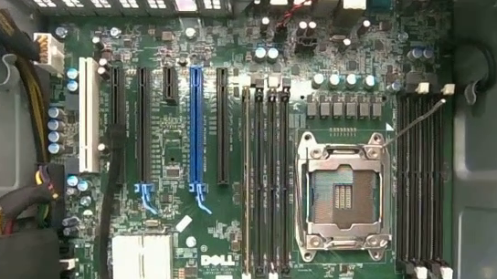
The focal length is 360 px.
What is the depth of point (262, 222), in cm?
28.6
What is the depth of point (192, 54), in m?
0.286
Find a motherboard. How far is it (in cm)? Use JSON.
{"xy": [263, 179], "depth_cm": 28.7}
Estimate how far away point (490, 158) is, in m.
0.258
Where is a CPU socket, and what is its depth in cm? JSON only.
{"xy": [343, 180], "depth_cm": 28.8}
